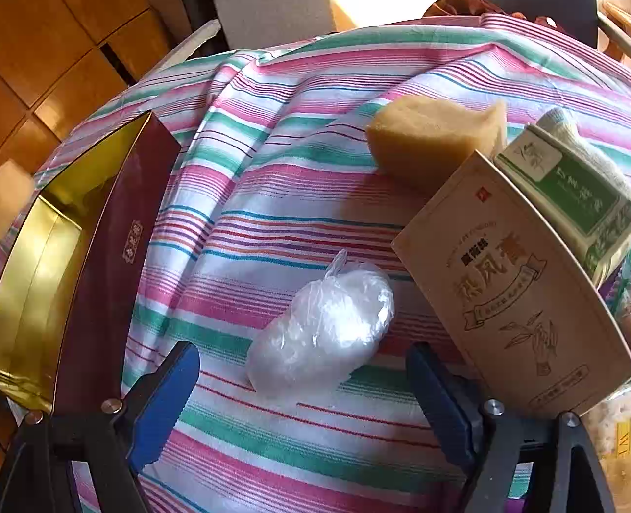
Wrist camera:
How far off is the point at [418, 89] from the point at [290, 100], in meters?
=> ~0.127 m
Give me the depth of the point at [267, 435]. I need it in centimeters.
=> ~12.6 cm
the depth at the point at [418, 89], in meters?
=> ~0.204 m
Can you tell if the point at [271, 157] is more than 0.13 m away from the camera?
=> yes
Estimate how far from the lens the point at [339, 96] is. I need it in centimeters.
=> ~23.8 cm
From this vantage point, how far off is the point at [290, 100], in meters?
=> ~0.270 m
